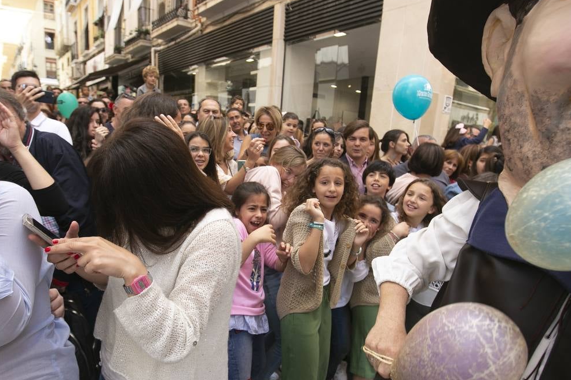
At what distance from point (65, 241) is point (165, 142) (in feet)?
1.39

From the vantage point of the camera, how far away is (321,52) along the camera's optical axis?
9.35 meters

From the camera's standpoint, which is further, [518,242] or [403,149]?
[403,149]

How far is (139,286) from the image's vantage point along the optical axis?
3.19ft

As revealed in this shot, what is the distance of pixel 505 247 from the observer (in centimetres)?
89

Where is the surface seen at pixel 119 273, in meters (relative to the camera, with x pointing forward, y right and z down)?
(0.96, -0.46, 0.23)

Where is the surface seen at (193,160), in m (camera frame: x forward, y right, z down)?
(1.27, -0.33, -0.10)

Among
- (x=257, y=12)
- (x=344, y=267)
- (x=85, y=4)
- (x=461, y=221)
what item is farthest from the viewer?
(x=85, y=4)

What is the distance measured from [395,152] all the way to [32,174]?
12.7 ft

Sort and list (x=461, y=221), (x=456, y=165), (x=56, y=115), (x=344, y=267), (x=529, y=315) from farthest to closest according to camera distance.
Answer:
(x=56, y=115) > (x=456, y=165) > (x=344, y=267) > (x=461, y=221) > (x=529, y=315)

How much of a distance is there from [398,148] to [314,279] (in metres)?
2.87

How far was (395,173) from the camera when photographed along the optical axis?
12.1 feet

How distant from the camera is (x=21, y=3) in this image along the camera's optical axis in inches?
367

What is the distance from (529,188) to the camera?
2.13 ft

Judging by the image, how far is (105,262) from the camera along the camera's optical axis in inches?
37.3

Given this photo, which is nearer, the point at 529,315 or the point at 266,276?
the point at 529,315

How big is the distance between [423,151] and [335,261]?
1.63m

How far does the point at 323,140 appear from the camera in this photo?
371cm

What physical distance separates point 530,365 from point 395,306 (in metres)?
0.31

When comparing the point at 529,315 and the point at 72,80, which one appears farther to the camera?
the point at 72,80

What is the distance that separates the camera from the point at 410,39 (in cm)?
649

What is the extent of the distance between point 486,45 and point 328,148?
2690mm

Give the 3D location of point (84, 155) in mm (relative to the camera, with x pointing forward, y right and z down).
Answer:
(3489, -1992, -338)
